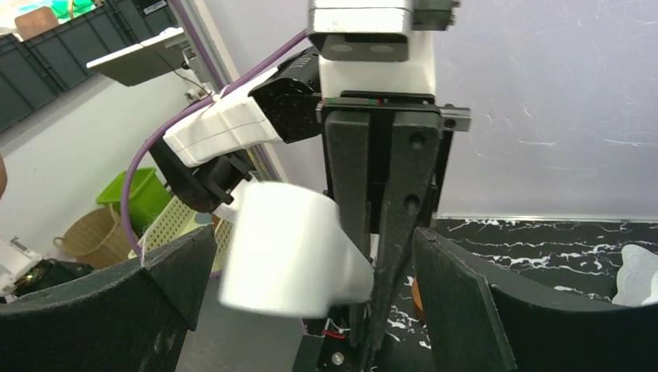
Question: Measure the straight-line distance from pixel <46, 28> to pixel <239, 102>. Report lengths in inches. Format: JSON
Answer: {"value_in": 93.1}

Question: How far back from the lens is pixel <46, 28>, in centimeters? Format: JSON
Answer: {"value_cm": 196.9}

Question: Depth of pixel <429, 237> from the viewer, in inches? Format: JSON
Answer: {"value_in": 5.0}

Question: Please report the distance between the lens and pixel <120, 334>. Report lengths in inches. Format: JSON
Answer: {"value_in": 3.2}

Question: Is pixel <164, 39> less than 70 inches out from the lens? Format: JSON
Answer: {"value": true}

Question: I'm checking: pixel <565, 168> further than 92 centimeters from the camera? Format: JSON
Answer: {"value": false}

